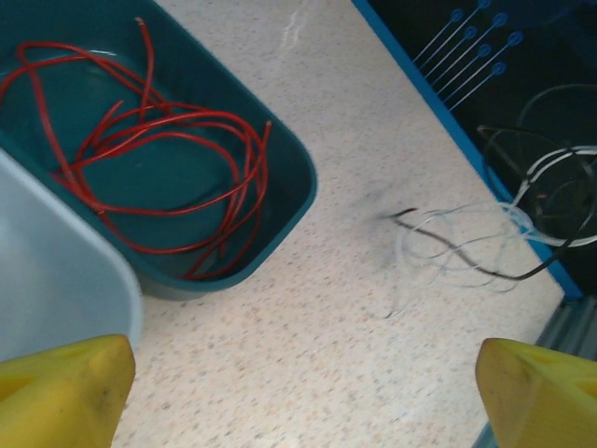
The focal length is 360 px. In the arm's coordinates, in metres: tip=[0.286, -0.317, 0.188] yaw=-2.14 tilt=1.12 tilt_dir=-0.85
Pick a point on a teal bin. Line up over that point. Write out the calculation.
Teal bin: at (162, 176)
Where the gripper would land: (163, 411)
Error right in the picture ≈ -0.036 m
Error up in the picture ≈ 0.166 m
Picture right, in the arm's axes = (cos(yaw), sin(yaw)) = (cos(-2.14), sin(-2.14)) = (-0.539, -0.842)
Picture up, in the arm's axes = (-sin(yaw), cos(yaw)) = (0.842, -0.539)
Move = error right × picture right + error up × picture up = -0.036 × (-0.539, -0.842) + 0.166 × (0.842, -0.539) = (0.159, -0.059) m
Target = tip + move = (0.286, -0.317) + (0.159, -0.059) = (0.445, -0.376) m
Distance to move = √(0.159² + (-0.059)²) = 0.170 m
Lined up to begin with (within 0.02 m)? 0.170 ≥ 0.02, so no
